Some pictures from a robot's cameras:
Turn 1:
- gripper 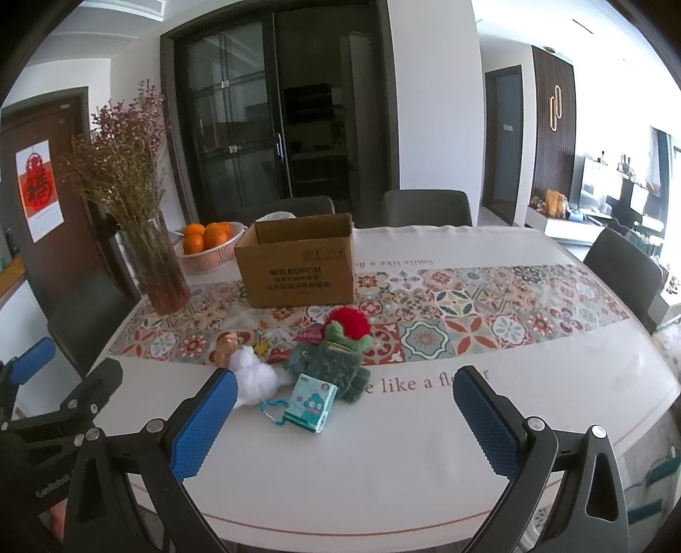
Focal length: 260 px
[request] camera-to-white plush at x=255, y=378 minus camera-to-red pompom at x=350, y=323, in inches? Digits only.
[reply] -2.8
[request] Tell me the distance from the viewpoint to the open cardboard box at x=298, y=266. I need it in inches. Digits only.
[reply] 19.4
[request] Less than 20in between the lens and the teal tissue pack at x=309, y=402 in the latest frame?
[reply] Yes.
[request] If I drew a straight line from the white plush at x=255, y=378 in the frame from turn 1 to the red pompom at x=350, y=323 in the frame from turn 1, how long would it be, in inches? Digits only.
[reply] 6.7
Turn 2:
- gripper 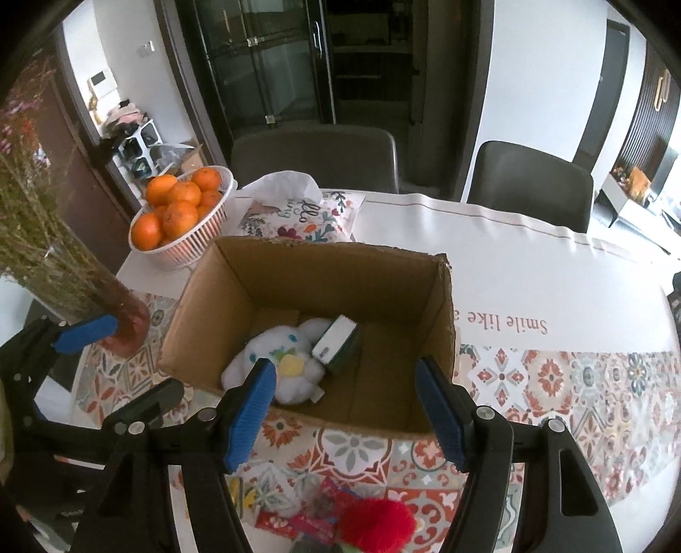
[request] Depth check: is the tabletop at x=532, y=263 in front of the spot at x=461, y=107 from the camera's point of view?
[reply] Yes.
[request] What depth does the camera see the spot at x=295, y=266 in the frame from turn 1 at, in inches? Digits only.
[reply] 19.4
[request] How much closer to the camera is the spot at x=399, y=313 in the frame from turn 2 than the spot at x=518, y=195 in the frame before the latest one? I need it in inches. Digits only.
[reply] 84.5
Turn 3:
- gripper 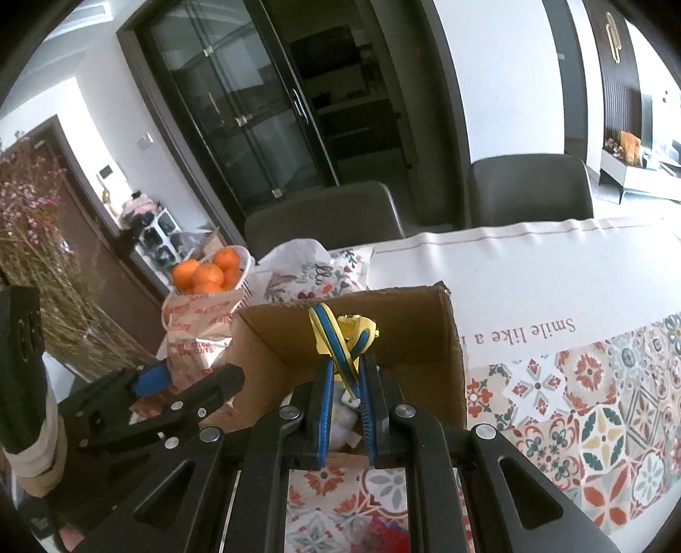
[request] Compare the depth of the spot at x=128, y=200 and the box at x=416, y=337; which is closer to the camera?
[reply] box at x=416, y=337
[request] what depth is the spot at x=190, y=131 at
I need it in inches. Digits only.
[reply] 44.9
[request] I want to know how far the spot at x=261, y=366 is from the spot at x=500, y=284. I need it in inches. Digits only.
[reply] 15.0
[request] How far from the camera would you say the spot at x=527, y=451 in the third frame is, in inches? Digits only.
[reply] 8.1
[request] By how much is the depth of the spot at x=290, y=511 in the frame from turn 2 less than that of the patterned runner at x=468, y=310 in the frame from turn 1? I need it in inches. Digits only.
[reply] 10.9
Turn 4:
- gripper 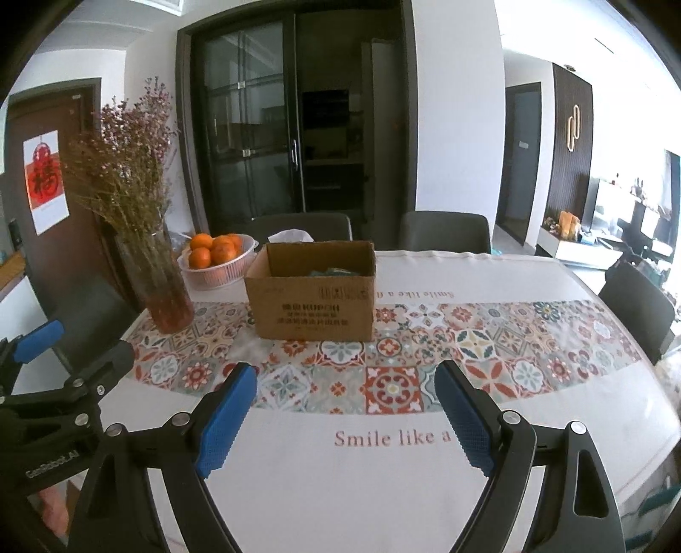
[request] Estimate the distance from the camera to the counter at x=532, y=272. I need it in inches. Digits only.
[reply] 28.3
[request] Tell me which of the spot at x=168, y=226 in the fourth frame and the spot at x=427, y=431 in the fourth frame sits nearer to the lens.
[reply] spot at x=427, y=431 in the fourth frame
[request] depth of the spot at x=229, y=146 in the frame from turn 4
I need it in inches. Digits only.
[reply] 58.0
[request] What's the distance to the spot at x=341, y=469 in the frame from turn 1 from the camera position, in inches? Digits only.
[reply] 10.9
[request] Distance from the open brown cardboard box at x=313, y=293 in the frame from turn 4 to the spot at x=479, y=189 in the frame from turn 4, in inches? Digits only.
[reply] 60.1
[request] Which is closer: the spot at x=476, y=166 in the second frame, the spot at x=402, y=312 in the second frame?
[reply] spot at x=402, y=312 in the second frame
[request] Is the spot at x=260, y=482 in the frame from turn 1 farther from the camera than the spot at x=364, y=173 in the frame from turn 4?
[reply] No.
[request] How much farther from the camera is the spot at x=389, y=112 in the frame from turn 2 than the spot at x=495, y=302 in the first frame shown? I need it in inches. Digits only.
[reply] 29.2
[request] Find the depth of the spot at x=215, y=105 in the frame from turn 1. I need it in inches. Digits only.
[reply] 51.2
